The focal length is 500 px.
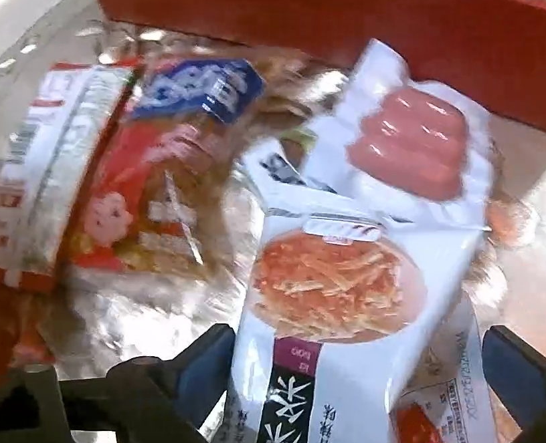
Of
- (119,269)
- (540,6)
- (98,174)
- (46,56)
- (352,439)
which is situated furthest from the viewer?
(46,56)

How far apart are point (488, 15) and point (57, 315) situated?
22.2 cm

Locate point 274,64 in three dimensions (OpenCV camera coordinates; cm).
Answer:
(-0.1, -7.2, 22.4)

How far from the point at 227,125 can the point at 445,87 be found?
102 mm

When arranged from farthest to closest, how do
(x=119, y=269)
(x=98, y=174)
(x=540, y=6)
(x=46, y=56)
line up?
(x=46, y=56) > (x=98, y=174) > (x=119, y=269) > (x=540, y=6)

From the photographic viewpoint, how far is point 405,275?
0.120 meters

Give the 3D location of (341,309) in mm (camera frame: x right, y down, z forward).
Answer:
(16, 22, 120)

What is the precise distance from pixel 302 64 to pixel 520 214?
13.2 cm

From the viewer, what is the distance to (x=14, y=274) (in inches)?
8.07

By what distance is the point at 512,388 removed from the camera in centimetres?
10.3

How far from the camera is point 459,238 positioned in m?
0.123

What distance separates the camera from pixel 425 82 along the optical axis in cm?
22.0

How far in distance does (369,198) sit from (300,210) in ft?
0.138

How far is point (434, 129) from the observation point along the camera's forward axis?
7.41 inches

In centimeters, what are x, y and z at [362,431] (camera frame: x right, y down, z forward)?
(1.9, 4.8, 10.5)

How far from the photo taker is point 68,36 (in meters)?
0.295

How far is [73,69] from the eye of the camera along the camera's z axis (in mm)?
264

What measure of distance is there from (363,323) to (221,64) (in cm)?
14.7

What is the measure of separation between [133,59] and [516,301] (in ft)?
0.778

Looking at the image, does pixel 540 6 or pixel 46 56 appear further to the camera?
pixel 46 56

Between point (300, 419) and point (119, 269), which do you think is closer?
point (300, 419)

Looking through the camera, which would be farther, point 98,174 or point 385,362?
point 98,174

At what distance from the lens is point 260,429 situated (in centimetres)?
11.2
